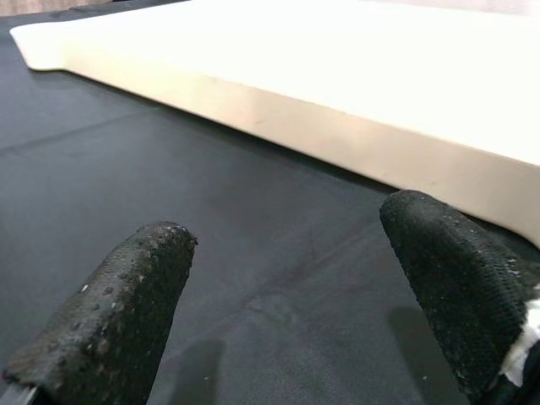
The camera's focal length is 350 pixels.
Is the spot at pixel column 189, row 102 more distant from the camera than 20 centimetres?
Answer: yes
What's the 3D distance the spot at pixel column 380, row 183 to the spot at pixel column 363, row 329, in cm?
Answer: I get 10.4 centimetres.
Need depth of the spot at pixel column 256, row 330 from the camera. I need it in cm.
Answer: Its depth is about 14.0 centimetres.
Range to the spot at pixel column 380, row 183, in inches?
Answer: Close to 8.5 inches.
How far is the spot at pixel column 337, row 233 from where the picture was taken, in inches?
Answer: 7.2 inches or so.
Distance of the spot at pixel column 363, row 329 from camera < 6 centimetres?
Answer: no
